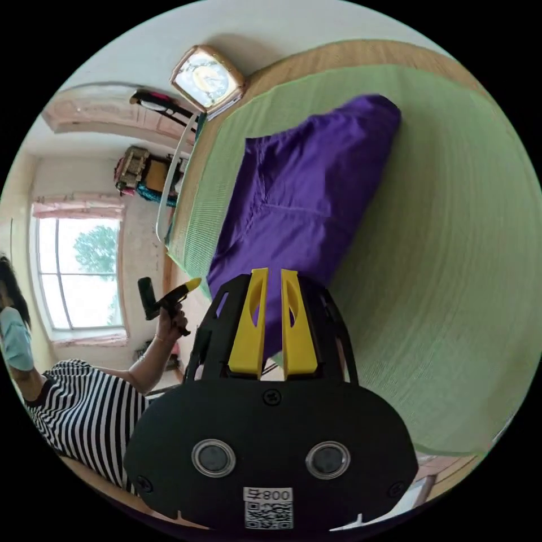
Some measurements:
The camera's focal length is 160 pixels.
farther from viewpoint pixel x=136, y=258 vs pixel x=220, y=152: pixel x=136, y=258
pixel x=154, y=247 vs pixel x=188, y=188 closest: pixel x=188, y=188
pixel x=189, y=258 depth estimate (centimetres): 55.1
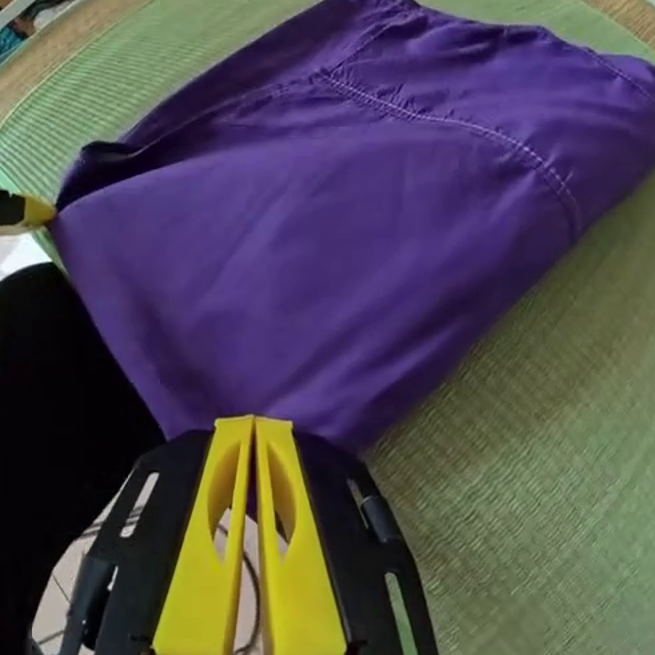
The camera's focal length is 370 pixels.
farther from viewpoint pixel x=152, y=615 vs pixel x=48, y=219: pixel x=48, y=219
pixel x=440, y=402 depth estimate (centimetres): 19.5
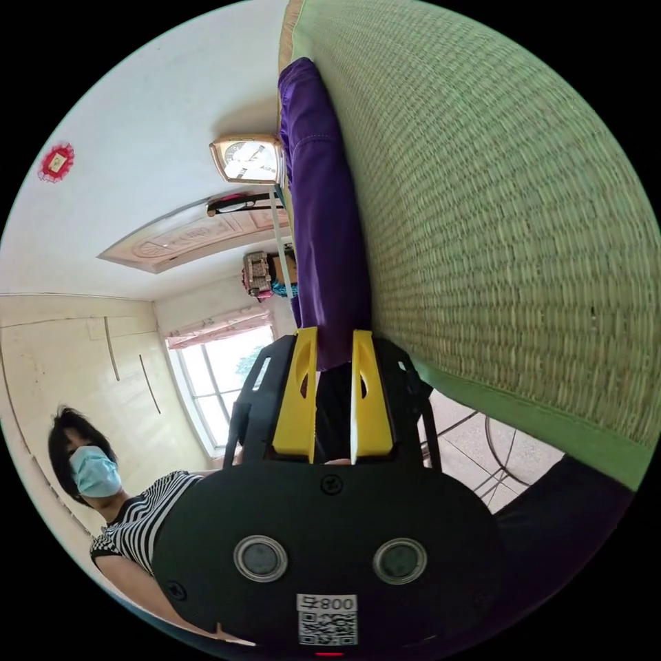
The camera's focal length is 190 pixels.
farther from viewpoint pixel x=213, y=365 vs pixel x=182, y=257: pixel x=213, y=365
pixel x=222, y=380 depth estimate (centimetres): 285.7
